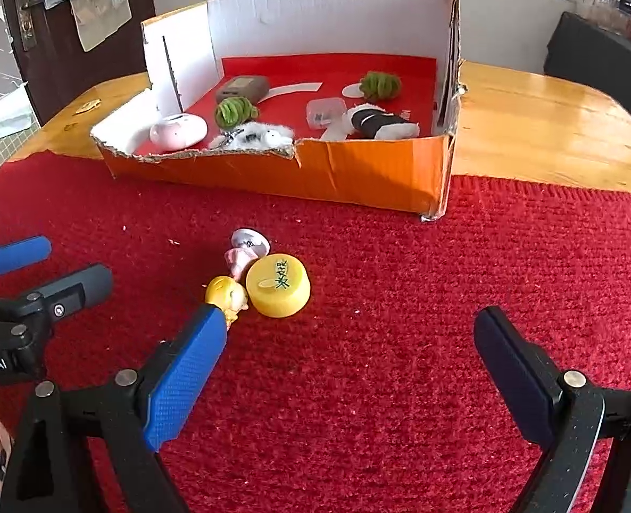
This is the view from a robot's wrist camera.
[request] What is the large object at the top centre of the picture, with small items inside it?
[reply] It is an open cardboard box.
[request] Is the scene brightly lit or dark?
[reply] Brightly lit
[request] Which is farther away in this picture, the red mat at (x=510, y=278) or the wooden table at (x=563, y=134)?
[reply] The wooden table, by depth.
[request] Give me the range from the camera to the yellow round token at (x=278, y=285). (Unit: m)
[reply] Maybe 0.150 m.
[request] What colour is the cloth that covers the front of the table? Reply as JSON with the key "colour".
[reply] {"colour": "red"}
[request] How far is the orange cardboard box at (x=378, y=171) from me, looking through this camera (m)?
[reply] I'd say 0.153 m.
